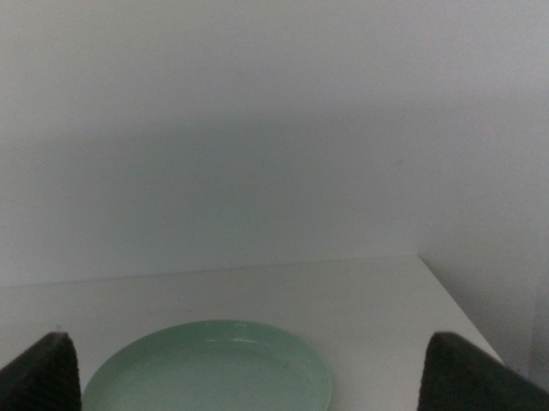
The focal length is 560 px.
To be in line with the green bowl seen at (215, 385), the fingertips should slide 1.2 cm to the left.
